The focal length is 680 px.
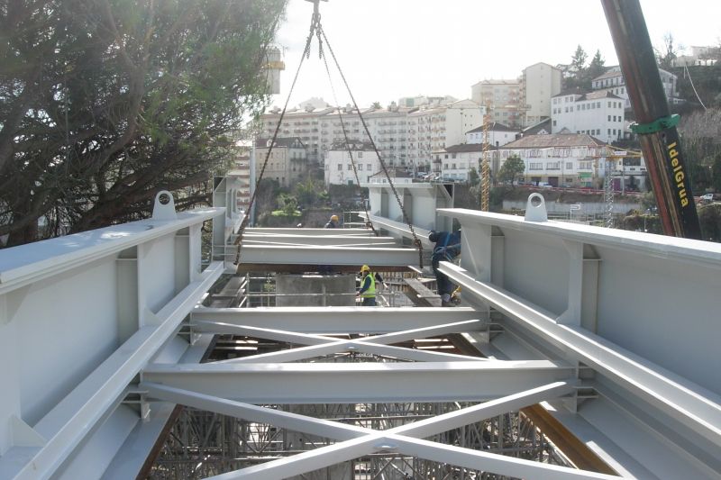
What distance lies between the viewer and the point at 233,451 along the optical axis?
8828 mm

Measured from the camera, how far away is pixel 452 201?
10609 mm

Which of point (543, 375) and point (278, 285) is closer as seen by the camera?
point (543, 375)

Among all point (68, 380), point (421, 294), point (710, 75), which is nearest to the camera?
point (68, 380)

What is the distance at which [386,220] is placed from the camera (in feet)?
48.2

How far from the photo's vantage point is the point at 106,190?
36.7ft

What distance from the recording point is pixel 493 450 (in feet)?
27.6

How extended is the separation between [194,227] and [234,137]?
5.83m

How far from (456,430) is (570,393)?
19.4 feet

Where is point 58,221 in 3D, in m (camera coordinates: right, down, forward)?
(-4.22, -0.25, 9.49)

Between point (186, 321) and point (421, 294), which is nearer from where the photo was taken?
point (186, 321)

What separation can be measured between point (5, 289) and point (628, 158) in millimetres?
78526

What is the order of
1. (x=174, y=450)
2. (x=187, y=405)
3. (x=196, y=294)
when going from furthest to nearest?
(x=174, y=450) → (x=196, y=294) → (x=187, y=405)

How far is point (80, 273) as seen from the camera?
404cm

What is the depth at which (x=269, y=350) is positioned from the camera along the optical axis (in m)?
7.41

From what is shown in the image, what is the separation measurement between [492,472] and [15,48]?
590cm

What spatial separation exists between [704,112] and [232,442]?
71235 millimetres

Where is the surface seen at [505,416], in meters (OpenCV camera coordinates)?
(2.41, 2.95, 11.34)

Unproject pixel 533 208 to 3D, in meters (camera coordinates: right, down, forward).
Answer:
(1.41, -0.26, 5.57)

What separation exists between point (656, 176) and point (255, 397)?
5447 millimetres

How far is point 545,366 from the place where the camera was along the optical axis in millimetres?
4941

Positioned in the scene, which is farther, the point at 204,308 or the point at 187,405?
the point at 204,308

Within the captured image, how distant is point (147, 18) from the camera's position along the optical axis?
7395 millimetres
